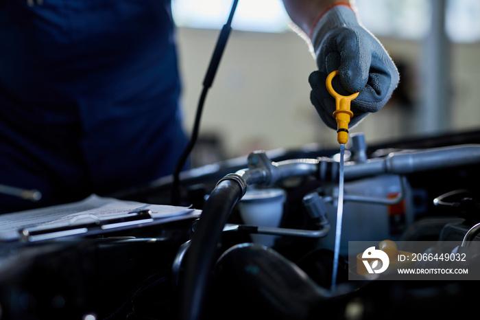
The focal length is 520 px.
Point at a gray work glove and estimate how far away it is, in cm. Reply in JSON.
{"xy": [351, 66], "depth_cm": 54.8}
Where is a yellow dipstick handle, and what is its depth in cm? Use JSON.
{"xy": [341, 109], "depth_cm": 54.7}
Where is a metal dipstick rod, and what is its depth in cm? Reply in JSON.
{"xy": [342, 140], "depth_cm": 53.6}
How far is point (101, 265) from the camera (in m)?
0.444
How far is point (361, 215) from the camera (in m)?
0.657
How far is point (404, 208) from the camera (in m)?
0.677
